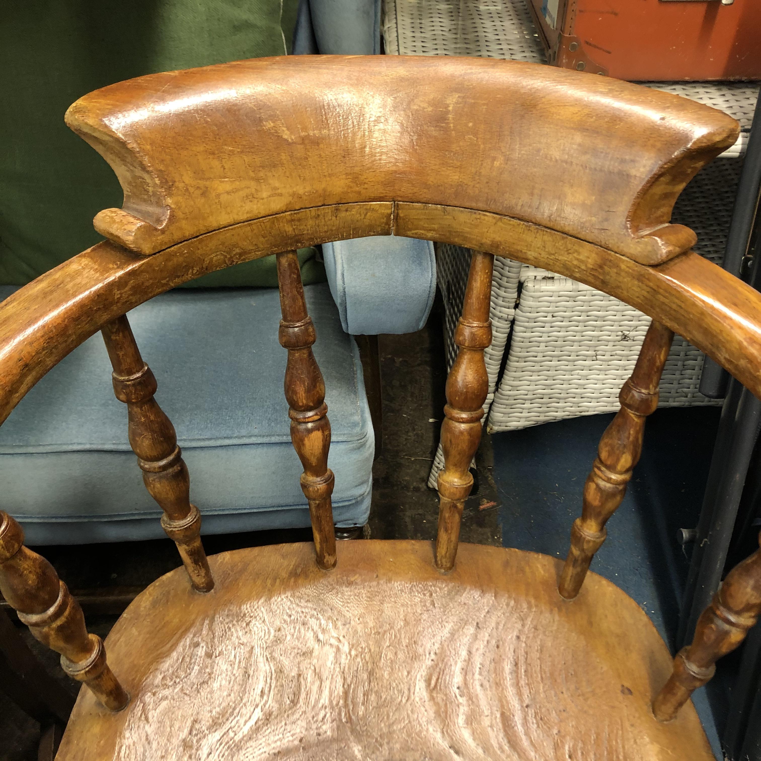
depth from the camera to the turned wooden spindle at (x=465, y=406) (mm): 772
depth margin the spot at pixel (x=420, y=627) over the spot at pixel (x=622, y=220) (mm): 124
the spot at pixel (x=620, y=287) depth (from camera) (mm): 683
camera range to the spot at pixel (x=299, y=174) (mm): 706
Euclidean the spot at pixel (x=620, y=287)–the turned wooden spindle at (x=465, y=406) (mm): 150
